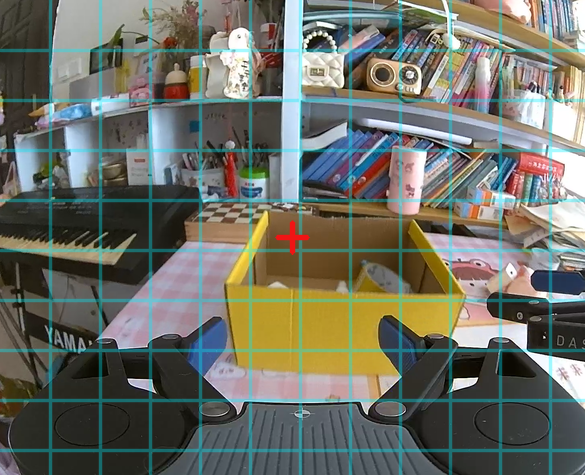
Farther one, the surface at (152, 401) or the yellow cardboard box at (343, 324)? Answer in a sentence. Given the surface at (152, 401) and the yellow cardboard box at (343, 324), the farther one from the lens is the yellow cardboard box at (343, 324).
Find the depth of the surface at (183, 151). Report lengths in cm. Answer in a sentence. The surface at (183, 151) sits 94.9 centimetres from the camera.
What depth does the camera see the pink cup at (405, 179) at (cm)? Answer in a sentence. From the viewpoint of this photo, the pink cup at (405, 179) is 67.4 centimetres away.
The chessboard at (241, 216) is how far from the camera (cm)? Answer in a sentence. The range from the camera to the chessboard at (241, 216) is 64.3 centimetres.
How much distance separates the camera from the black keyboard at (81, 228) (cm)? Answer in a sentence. In camera coordinates, the black keyboard at (81, 228) has a depth of 63.0 centimetres.
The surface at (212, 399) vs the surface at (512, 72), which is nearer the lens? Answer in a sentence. Of the two, the surface at (212, 399) and the surface at (512, 72), the one nearest the camera is the surface at (212, 399).
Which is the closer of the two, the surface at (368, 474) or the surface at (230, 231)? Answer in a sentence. Looking at the surface at (368, 474) and the surface at (230, 231), what sits nearer the lens is the surface at (368, 474).
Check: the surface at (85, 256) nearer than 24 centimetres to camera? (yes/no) No.
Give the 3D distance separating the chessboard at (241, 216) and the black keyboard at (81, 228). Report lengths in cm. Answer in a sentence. A string stretched from the chessboard at (241, 216) to the black keyboard at (81, 228) would measure 43.1 centimetres.
